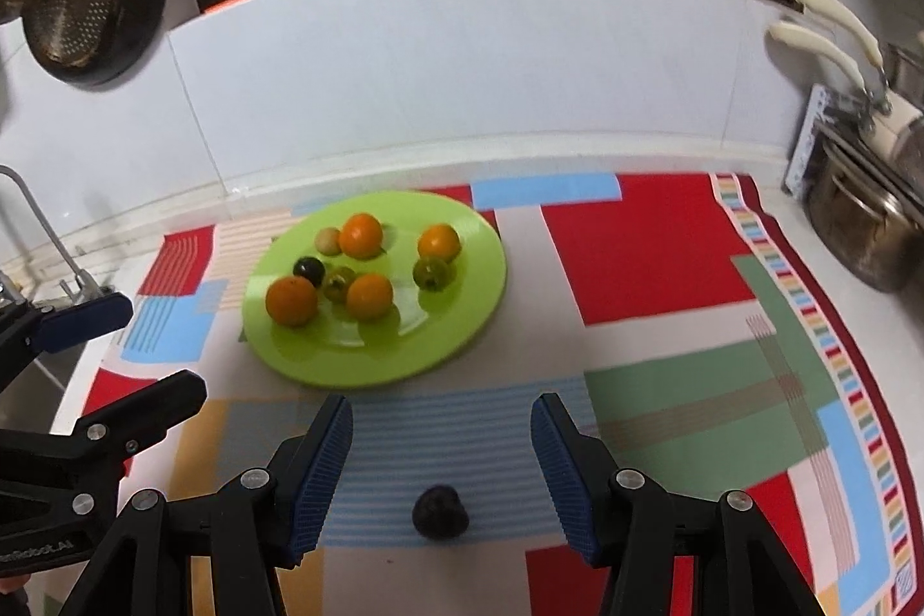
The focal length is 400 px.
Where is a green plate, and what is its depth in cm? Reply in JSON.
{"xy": [340, 353], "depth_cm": 27.0}
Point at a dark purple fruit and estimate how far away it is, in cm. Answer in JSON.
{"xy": [308, 266], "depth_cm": 31.4}
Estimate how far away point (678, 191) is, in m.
0.362
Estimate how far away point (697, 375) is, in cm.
23.3
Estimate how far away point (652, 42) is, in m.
0.287
